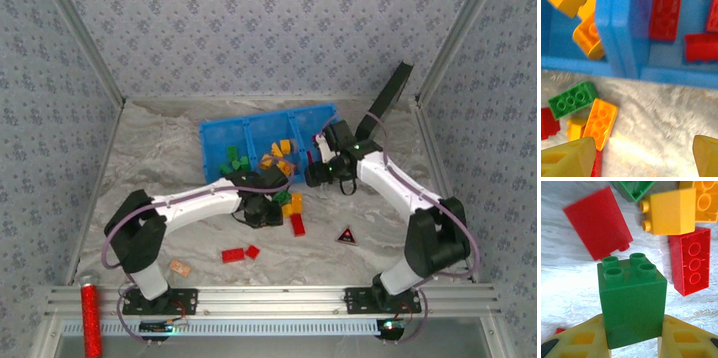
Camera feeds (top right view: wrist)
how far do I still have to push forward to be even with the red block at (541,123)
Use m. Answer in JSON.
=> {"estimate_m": 0.088}
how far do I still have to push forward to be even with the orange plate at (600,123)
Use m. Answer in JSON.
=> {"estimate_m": 0.087}
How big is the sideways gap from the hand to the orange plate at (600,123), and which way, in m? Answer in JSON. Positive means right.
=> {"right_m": -0.059}
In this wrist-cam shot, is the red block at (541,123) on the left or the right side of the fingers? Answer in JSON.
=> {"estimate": "left"}
